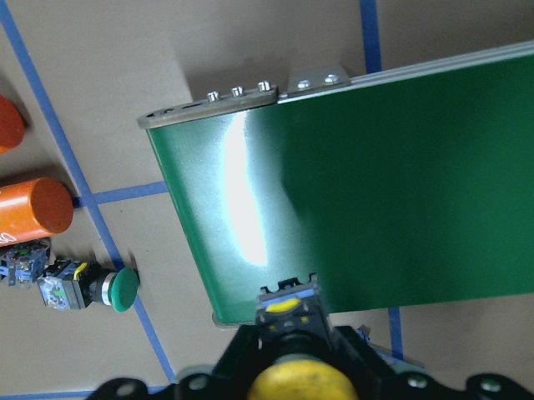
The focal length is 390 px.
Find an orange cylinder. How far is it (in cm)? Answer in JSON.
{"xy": [36, 207], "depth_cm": 28.6}
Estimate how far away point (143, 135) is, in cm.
29.4
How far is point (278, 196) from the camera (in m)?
0.229
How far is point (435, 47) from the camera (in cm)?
24.9
